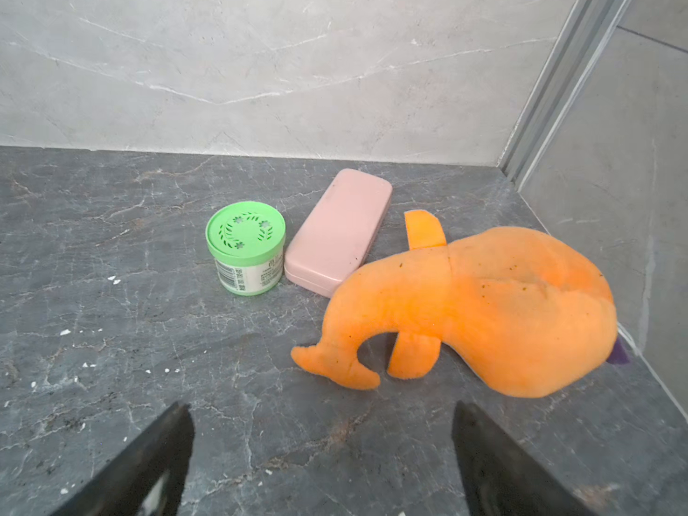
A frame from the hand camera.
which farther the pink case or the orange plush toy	The pink case.
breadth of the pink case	7 cm.
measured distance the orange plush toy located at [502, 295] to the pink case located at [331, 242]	15 cm.
